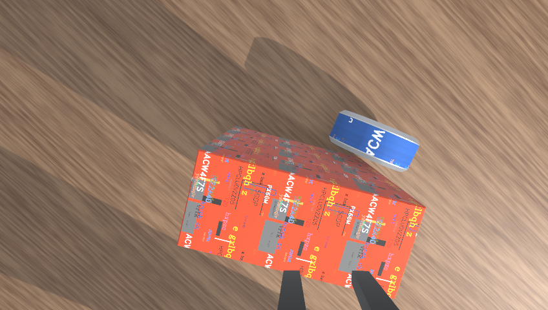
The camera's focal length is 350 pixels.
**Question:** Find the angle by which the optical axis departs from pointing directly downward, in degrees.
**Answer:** around 9 deg

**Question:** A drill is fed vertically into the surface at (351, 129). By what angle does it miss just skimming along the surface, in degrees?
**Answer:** around 42 deg

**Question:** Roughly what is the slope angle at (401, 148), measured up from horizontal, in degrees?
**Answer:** around 22 deg

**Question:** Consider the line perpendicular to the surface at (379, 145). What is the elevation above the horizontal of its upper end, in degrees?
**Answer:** around 84 deg

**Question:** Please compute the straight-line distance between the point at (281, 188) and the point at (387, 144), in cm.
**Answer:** around 14.1 centimeters

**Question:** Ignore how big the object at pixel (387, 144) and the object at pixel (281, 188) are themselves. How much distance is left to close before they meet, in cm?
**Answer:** around 0.7 centimeters

